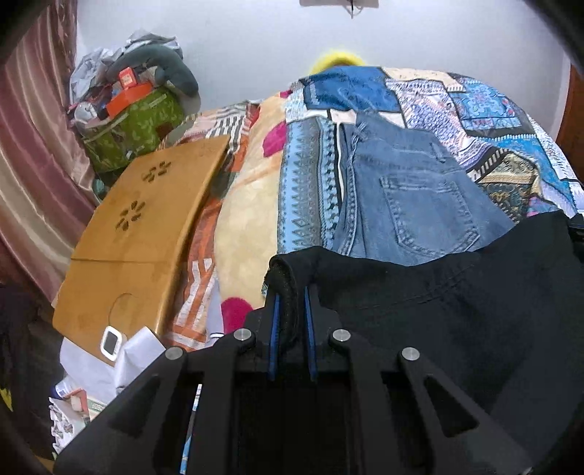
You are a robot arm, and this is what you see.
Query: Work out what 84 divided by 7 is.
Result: 84 divided by 7 is 12.
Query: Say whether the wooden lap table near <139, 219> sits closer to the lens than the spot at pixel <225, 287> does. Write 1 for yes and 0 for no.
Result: 0
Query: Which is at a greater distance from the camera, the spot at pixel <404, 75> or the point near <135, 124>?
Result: The point near <135, 124>.
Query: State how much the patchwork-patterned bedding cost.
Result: I can't tell from the photo how much the bedding cost.
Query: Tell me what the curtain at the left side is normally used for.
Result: A curtain is normally used to cover a window and block light or give privacy.
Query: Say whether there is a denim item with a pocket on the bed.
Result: Yes, there is.
